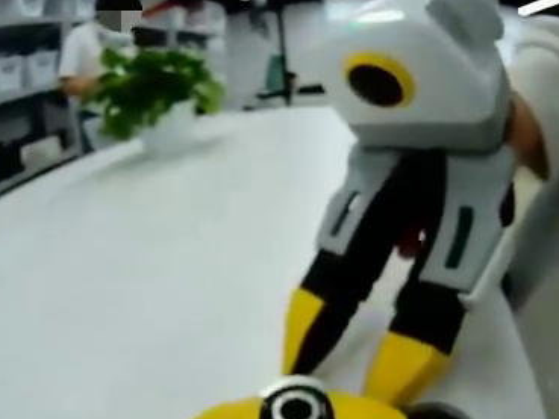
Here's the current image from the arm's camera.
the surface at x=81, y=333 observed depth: 19.0 cm
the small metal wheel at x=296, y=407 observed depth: 11.3 cm
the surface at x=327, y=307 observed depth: 13.9 cm
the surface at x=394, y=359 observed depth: 10.4 cm
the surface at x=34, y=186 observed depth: 76.0 cm
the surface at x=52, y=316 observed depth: 20.7 cm
